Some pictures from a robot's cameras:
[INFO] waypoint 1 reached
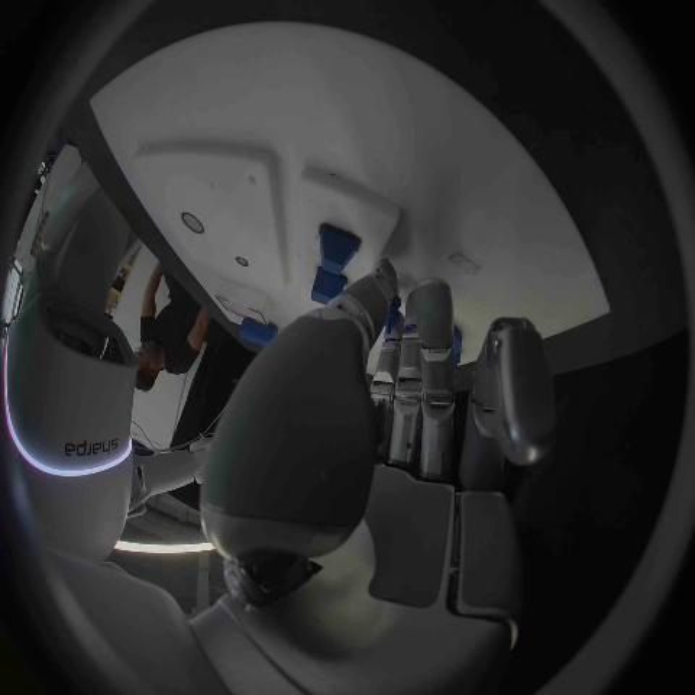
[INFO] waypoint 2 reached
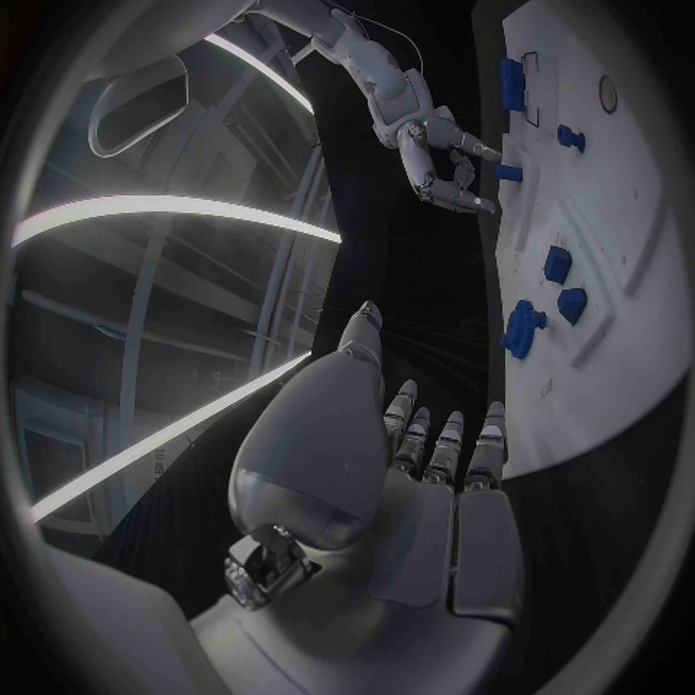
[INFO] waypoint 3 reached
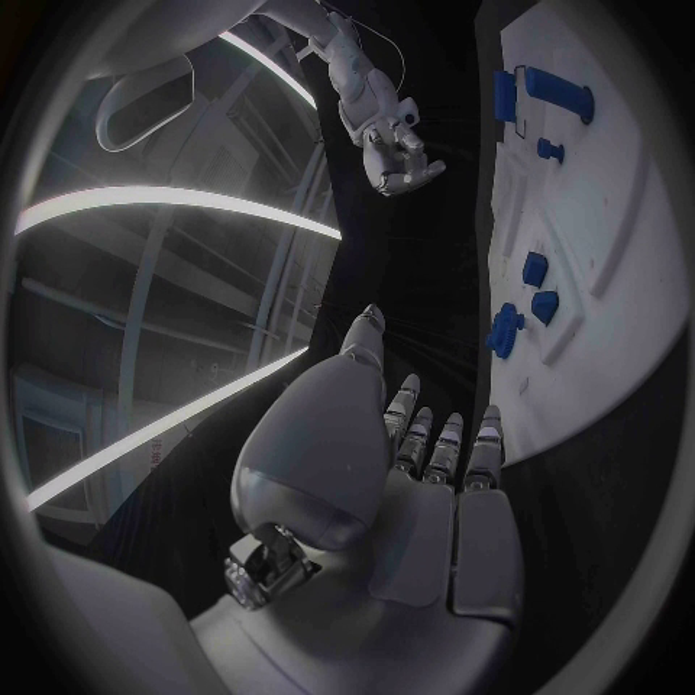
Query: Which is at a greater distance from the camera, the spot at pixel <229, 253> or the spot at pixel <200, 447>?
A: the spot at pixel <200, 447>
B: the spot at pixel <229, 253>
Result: B
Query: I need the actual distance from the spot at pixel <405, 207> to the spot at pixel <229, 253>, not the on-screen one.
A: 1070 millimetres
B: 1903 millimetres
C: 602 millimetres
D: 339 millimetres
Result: B
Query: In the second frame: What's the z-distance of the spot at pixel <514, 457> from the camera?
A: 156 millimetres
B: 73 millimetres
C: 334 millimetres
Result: A
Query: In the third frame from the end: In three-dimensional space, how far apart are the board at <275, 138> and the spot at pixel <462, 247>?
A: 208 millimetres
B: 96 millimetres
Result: B
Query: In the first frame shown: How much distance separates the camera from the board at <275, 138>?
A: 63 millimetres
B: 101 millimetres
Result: A
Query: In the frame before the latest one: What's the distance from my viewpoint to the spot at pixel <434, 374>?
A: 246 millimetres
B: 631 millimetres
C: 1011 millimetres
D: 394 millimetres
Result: C
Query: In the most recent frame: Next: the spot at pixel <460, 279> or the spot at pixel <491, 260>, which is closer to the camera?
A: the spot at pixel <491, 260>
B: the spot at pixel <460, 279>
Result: A
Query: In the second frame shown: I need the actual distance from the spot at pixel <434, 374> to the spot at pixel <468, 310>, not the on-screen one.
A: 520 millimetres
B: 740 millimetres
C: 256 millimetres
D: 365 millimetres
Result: D
